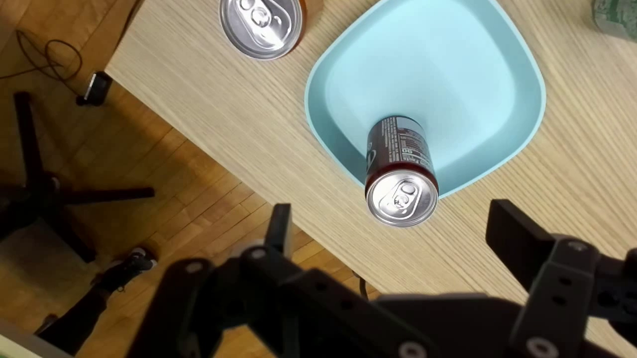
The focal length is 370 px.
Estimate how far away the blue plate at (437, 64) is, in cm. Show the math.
Real span ≈ 18.1 cm
Opposite edges: (336, 161), (515, 27)
Apparent span = sqrt((515 - 336)^2 + (161 - 27)^2) = 224 px
Depth = focal length * real span / apparent span = 370 * 18.1 / 224 = 29.9 cm
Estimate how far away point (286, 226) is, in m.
0.137
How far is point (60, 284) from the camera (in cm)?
169.1
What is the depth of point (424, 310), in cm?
9.3
